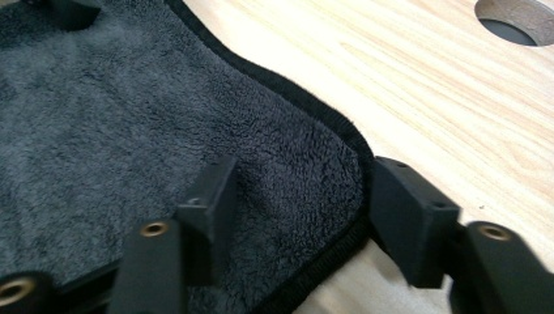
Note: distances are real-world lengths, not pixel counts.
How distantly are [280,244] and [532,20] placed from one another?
21.6 centimetres

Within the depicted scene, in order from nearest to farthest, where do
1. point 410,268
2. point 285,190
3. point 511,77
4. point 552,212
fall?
point 410,268
point 285,190
point 552,212
point 511,77

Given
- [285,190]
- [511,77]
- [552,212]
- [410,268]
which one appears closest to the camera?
[410,268]

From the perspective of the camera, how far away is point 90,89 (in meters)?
0.117

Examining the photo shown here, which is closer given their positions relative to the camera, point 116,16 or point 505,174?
point 505,174

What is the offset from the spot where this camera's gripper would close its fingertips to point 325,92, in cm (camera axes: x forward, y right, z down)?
(2.9, 1.6, -3.9)

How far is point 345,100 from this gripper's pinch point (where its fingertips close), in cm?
5.1

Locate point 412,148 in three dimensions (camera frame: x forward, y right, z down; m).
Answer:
(0.127, 0.061, -0.004)

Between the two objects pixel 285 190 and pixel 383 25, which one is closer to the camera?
pixel 285 190

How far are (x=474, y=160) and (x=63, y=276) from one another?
157 mm

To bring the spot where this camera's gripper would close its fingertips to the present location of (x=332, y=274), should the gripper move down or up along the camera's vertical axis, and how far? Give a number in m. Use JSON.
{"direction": "down", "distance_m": 0.031}

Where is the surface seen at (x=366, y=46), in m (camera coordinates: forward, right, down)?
(0.158, 0.050, -0.062)

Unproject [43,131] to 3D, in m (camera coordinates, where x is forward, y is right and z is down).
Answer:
(0.100, -0.083, -0.009)

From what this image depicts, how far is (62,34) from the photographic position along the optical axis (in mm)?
142

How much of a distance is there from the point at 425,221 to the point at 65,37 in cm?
17.5

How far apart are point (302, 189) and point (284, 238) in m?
0.017

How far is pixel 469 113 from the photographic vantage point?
13.7cm

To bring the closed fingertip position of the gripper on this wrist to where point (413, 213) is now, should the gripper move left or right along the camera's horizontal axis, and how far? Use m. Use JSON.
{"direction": "right", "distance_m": 0.025}

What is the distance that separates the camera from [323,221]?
8.9cm

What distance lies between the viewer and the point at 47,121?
104 millimetres

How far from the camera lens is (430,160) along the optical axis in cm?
12.4

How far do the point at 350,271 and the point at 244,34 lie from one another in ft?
0.438

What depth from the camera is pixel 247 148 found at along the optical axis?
3.96 inches

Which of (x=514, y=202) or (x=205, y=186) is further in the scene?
(x=514, y=202)

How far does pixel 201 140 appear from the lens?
102 mm

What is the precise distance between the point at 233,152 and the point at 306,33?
0.326 feet

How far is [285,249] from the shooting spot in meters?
0.085
